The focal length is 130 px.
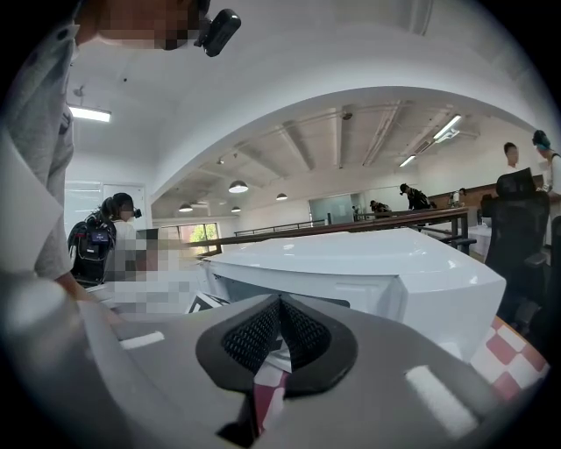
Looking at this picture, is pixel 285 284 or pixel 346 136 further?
pixel 346 136

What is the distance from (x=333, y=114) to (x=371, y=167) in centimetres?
368.0

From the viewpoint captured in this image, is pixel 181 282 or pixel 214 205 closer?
pixel 181 282

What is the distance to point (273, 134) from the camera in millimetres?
3281

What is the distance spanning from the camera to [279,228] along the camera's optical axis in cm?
659.3

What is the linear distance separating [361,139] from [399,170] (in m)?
2.57

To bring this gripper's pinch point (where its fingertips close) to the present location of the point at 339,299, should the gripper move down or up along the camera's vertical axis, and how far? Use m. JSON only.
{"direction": "down", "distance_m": 0.025}

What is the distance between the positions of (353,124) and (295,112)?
3.10 metres

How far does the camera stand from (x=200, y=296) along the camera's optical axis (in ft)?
0.81

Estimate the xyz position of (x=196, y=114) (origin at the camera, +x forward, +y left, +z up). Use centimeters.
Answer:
(146.9, 129.4, 170.6)

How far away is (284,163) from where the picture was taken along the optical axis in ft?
16.98

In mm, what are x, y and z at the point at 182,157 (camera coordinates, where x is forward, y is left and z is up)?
(1654, 1536, 1064)

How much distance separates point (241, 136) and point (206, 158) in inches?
26.43

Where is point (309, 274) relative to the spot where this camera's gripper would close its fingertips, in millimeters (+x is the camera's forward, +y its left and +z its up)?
(33, -39, -1)

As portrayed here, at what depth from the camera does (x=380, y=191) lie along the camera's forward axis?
482.6 cm

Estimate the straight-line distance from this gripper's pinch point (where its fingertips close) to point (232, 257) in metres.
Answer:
0.18

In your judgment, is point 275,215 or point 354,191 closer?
point 354,191

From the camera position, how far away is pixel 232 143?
1442 mm

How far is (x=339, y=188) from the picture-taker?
546.5cm

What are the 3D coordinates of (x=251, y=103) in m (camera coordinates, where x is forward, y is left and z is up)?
(1.129, 0.328, 1.331)

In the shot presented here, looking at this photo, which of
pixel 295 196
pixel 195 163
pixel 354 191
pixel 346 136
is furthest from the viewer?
pixel 295 196

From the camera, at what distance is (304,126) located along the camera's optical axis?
3.12 meters

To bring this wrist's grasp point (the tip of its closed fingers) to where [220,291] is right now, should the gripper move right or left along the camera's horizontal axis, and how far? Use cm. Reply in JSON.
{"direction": "left", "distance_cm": 13.8}

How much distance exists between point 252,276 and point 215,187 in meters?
6.53

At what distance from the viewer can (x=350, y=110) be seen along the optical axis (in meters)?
1.79

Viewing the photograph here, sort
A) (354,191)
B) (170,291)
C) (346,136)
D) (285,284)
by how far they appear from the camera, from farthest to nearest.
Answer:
1. (354,191)
2. (346,136)
3. (170,291)
4. (285,284)

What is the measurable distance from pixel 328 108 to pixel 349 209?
5.30 metres
